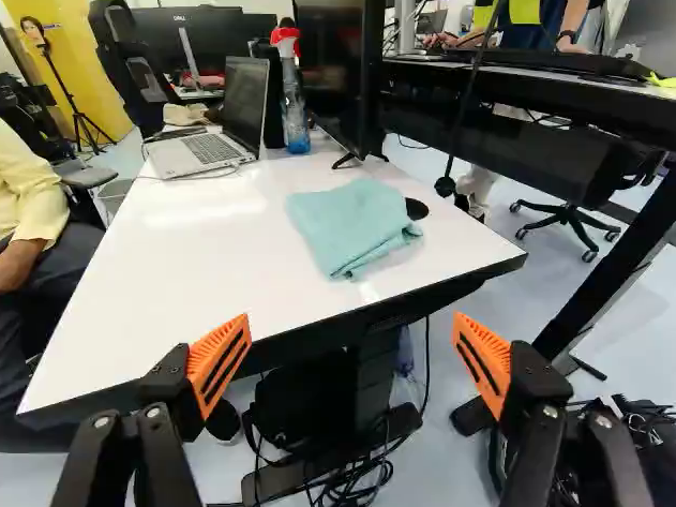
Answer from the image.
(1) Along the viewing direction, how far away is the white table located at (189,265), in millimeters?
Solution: 349 millimeters
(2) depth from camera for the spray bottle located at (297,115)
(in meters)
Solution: 0.681 meters
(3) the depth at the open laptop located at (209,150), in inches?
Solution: 28.5 inches
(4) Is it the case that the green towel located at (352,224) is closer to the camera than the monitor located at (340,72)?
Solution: Yes
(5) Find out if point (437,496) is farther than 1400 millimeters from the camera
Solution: No
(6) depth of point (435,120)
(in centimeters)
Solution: 65.0 centimeters
